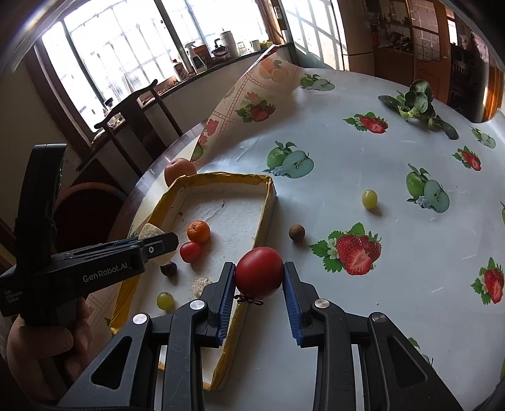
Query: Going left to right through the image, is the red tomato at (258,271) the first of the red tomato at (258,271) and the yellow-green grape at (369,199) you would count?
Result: yes
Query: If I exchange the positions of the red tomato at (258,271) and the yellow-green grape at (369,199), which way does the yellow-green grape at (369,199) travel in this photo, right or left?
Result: left
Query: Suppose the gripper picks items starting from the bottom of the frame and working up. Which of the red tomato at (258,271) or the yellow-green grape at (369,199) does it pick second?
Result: the yellow-green grape
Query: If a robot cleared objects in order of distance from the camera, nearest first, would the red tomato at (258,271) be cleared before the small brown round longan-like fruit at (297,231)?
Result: yes
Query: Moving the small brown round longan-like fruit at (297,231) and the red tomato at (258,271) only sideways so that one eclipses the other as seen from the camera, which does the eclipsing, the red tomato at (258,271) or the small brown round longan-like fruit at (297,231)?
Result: the red tomato
